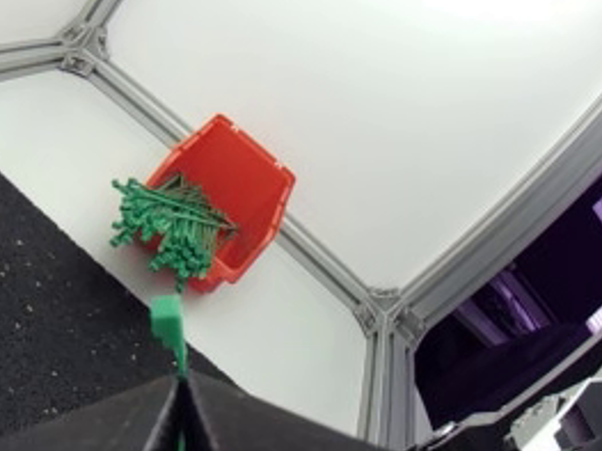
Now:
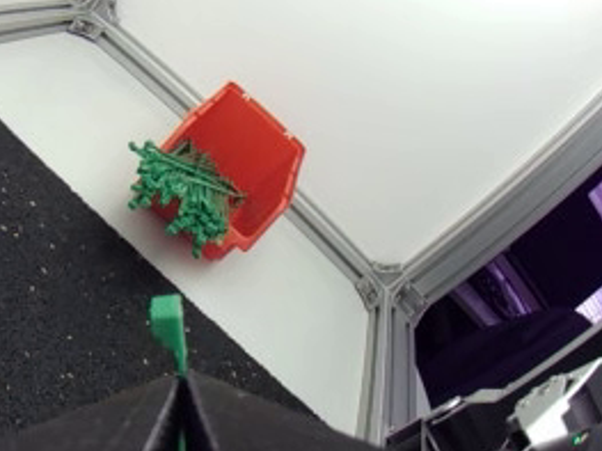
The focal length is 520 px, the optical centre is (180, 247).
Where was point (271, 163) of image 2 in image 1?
[261, 194]
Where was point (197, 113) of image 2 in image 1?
[182, 147]
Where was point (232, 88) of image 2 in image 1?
[220, 120]
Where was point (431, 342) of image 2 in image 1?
[436, 365]
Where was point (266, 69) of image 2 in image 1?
[258, 99]
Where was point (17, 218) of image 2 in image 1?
[3, 257]
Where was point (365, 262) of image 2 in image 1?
[362, 288]
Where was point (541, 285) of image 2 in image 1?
[549, 300]
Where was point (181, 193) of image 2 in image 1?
[164, 229]
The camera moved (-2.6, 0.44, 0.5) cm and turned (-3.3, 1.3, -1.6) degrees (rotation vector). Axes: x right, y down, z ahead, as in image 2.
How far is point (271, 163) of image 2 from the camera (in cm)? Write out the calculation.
In image 1: (261, 194)
Lens distortion: small
Without the rotation = (261, 194) rotated by (3.3, -1.3, 1.6) degrees = (251, 166)
Shift in x = 251 - 271 = -20 px
Pixels from centre = 251 - 180 = 71 px
Depth = (focal length × move right - pixels from centre × move ahead) / shift = (520 × (-2.6) - 71 × 0.5) / (-20) = (-1352 - 35.5) / (-20) = -1387.5 / (-20) = 69.4 cm
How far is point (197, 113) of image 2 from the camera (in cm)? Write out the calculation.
In image 1: (182, 147)
Lens distortion: small
Without the rotation = (182, 147) rotated by (3.3, -1.3, 1.6) degrees = (173, 115)
Shift in x = 173 - 197 = -24 px
Pixels from centre = 173 - 180 = -7 px
Depth = (focal length × move right - pixels from centre × move ahead) / shift = (520 × (-2.6) - (-7) × 0.5) / (-24) = (-1352 - (-3.5)) / (-24) = -1348.5 / (-24) = 56.2 cm
